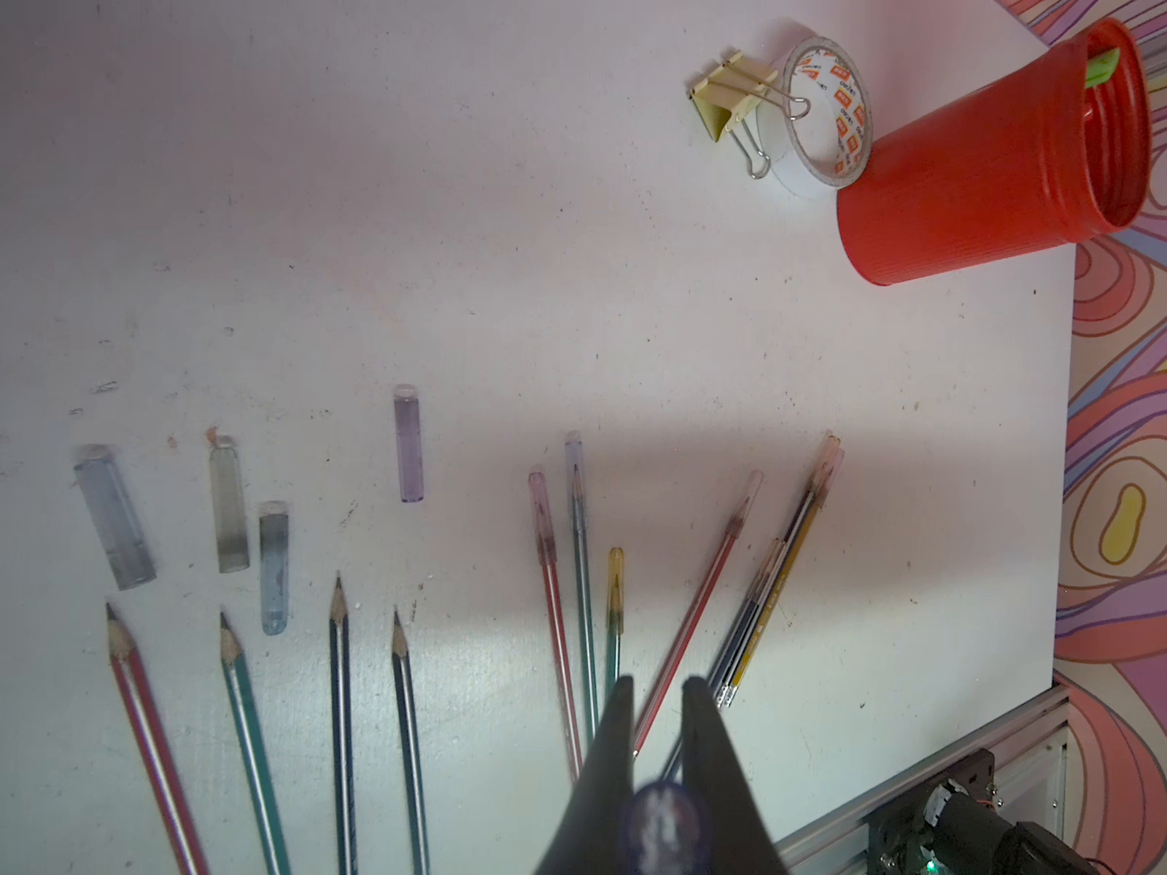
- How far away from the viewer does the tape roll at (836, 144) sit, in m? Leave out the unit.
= 0.378
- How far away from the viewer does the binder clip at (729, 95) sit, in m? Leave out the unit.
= 0.303
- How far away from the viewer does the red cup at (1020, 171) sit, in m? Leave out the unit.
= 0.280
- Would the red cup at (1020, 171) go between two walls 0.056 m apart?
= No
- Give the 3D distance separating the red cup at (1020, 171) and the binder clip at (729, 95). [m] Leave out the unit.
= 0.174
